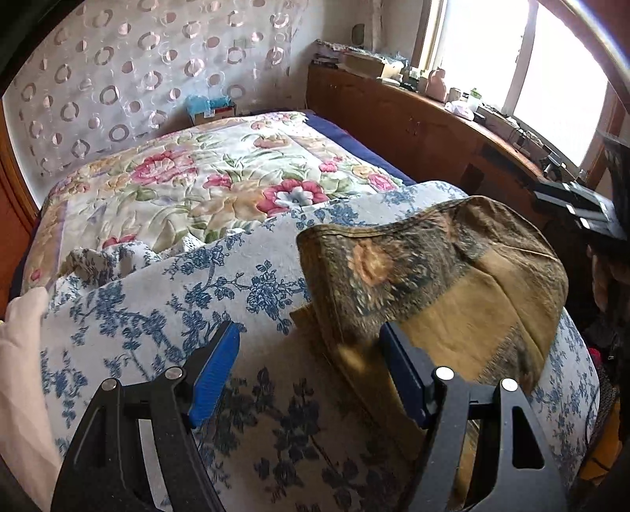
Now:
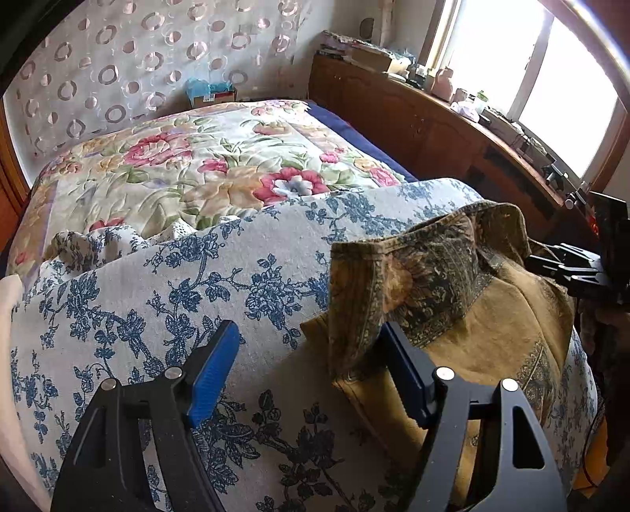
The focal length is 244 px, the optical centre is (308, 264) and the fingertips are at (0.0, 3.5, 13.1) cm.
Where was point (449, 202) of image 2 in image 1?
[432, 203]
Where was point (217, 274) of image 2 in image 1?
[223, 278]
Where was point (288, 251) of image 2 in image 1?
[281, 257]
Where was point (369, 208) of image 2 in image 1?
[353, 216]
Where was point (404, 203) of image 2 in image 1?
[387, 209]
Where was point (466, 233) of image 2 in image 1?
[439, 225]
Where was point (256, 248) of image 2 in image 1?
[255, 256]
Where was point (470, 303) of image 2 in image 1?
[449, 284]
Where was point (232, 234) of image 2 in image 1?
[234, 245]
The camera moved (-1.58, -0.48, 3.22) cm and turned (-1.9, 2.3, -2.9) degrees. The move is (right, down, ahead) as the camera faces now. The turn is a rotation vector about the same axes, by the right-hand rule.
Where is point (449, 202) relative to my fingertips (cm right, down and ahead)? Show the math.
Match in image 1: (432, 203)
Lens distortion: too large to triangulate
Estimated depth: about 24.7 cm
Right of the camera: about 16.6 cm
Down from the camera: about -7.4 cm
Offset = (right, down, depth) - fingertips = (16.6, -7.4, 24.7) - (0.0, 3.5, 13.1) = (16.6, -10.9, 11.6) cm
Is that point where the fingertips would close? no
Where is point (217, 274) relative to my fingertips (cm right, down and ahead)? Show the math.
Match in image 1: (223, 278)
Lens distortion: small
Without the rotation = (223, 278) rotated by (1.9, -2.3, 2.9) degrees = (212, 265)
Disparity in y = 265 - 274 = -9 px, too small to triangulate
Estimated depth: about 14.3 cm
Right of the camera: about -5.6 cm
Down from the camera: about 0.6 cm
Offset = (right, down, depth) - fingertips = (-5.6, 0.6, 14.3) - (0.0, 3.5, 13.1) = (-5.6, -2.9, 1.2) cm
Is that point where the fingertips would close? no
